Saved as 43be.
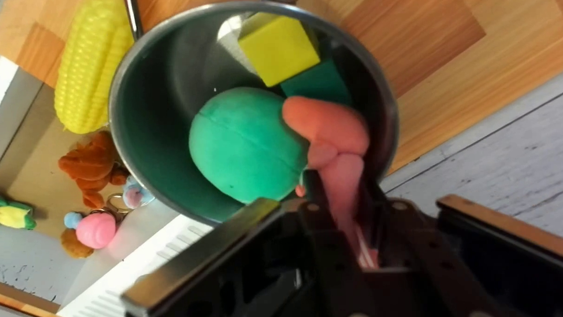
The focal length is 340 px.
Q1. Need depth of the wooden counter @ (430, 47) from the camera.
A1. Depth: 19.3cm.

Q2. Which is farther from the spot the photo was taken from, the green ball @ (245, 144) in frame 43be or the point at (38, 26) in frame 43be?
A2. That would be the point at (38, 26) in frame 43be.

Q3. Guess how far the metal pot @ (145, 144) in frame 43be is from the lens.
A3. Around 18.0cm.

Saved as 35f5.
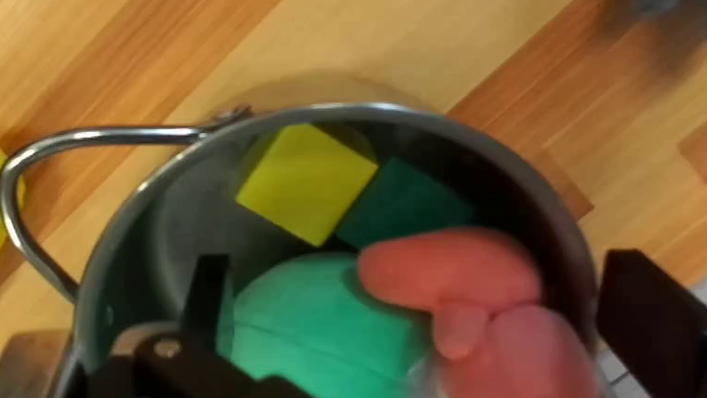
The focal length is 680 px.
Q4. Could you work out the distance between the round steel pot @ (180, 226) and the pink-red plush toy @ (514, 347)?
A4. Roughly 10.7cm.

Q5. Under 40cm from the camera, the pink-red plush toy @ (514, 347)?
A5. Yes

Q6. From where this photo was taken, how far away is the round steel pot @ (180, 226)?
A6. The round steel pot @ (180, 226) sits about 21.1cm away.

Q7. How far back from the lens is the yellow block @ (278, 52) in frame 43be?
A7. Roughly 16.9cm.

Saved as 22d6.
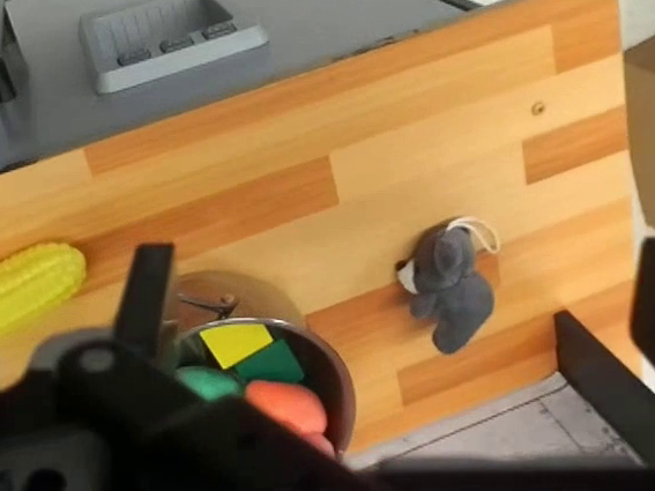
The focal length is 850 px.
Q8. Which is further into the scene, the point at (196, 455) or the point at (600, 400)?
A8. The point at (600, 400), by depth.

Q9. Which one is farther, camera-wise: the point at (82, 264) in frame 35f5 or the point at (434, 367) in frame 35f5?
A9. The point at (82, 264) in frame 35f5 is further away.

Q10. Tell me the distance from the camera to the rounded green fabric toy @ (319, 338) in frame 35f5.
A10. About 17.8cm from the camera.

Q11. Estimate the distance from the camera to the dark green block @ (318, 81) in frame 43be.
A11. Estimated at 17.8cm.

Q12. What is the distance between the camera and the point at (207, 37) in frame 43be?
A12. Somewhere near 18.5cm.

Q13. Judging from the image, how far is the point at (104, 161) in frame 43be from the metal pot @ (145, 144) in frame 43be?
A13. Approximately 20.0cm.

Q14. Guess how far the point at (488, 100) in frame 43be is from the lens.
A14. It's roughly 21.1cm from the lens.

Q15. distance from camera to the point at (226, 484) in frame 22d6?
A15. That's 8.7cm.

